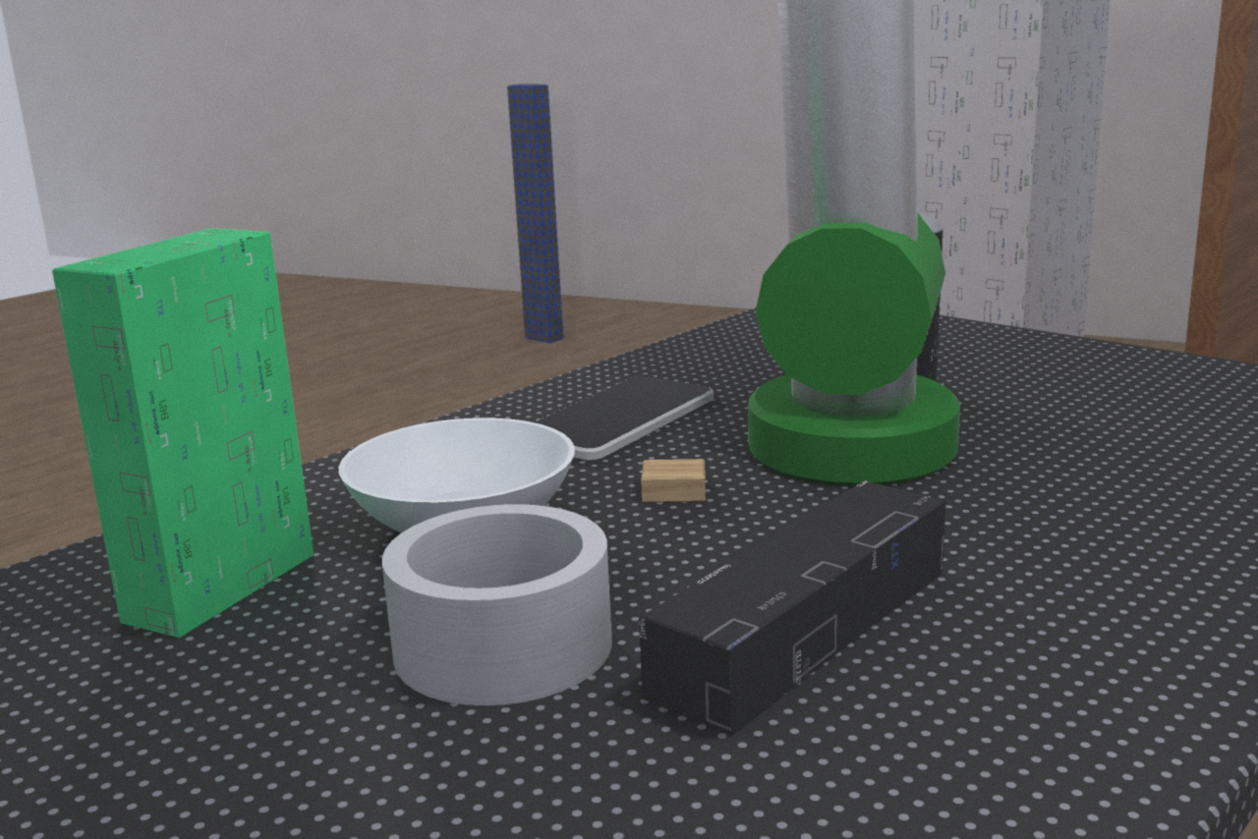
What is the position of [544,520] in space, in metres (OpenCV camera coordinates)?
(-0.038, 0.046, 0.579)

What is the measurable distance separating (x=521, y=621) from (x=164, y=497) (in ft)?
0.589

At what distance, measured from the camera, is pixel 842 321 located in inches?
27.50

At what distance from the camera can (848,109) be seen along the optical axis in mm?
676

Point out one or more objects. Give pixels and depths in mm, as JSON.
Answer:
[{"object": "block", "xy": [673, 480], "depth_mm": 705}, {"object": "box", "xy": [187, 422], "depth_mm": 572}]

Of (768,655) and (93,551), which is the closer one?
(768,655)

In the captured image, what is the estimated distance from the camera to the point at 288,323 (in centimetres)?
432.2

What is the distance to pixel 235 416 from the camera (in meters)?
0.599

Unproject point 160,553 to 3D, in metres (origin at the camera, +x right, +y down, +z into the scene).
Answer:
(-0.210, 0.060, 0.570)

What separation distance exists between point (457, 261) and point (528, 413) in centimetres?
393.2

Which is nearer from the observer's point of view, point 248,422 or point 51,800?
point 51,800

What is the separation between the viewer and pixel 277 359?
621mm

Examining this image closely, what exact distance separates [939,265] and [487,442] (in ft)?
0.938

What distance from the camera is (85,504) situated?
2.841 metres

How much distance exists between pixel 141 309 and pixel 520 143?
131.63 inches

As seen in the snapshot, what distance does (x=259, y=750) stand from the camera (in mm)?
494

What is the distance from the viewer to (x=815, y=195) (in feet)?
2.292

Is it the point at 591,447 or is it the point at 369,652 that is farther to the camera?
the point at 591,447
